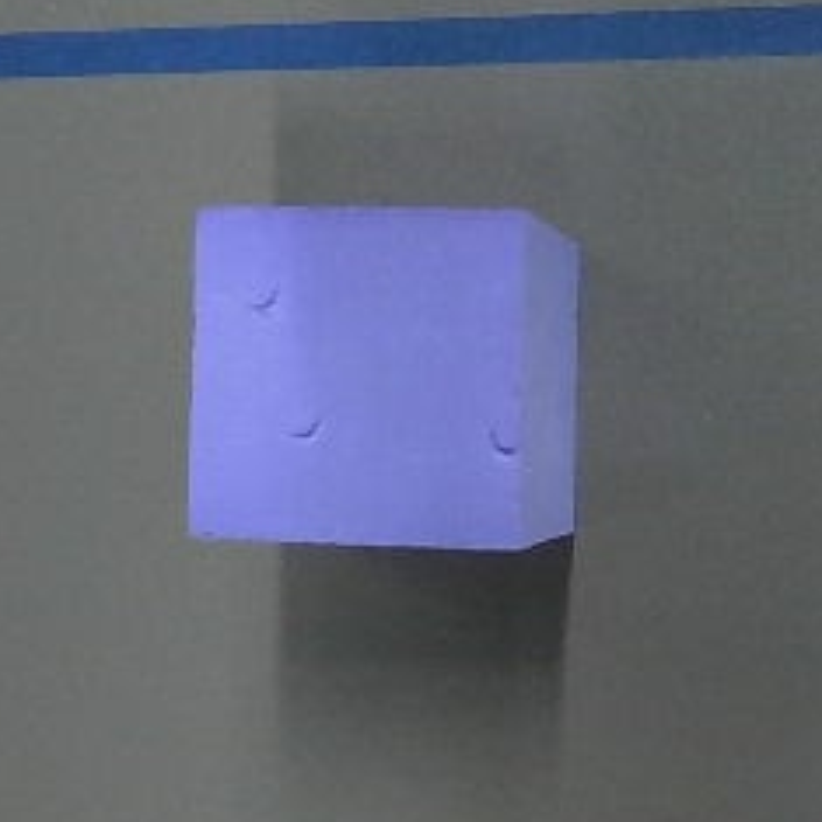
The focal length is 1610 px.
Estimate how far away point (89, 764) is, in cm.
35.8
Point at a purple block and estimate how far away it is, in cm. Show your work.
Location: (386, 351)
Opposite edges: (195, 372), (572, 381)
Size in pixels = √((572 - 195)² + (381 - 372)²) = 377 px
True size ≈ 7.3 cm
Depth = focal length × true size / size in pixels = 1610 × 7.3 / 377 = 31.2 cm
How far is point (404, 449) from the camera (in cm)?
28.3
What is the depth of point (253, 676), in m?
0.35
